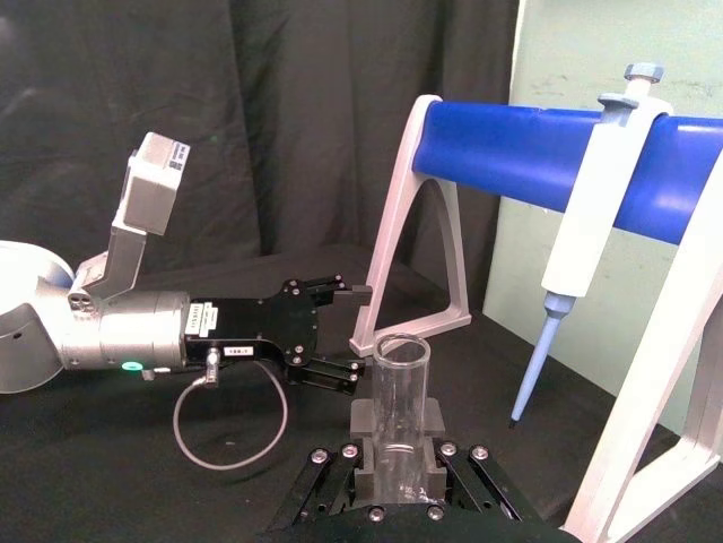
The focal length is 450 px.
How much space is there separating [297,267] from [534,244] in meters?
0.47

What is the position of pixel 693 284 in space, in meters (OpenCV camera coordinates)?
(0.175, 0.006, 0.232)

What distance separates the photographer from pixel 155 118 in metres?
0.64

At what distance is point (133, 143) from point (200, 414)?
434 mm

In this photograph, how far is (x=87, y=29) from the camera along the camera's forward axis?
0.57 metres

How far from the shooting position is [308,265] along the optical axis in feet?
2.50

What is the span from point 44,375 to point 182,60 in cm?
48.3

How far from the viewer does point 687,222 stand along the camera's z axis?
24.5cm

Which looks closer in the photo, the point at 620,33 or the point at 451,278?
the point at 451,278

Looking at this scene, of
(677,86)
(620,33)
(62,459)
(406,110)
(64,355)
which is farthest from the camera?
(406,110)

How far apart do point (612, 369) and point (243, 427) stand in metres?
0.68

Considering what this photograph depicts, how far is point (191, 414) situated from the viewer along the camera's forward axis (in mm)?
416

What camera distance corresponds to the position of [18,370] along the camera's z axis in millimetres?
301

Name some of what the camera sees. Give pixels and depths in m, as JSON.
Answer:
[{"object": "white label strip", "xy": [211, 321], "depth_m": 0.331}]

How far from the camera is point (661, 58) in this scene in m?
0.61

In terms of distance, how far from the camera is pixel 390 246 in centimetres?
47.9

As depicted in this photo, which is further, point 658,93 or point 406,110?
point 406,110

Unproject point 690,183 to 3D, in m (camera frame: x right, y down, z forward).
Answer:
(0.184, -0.049, 0.245)
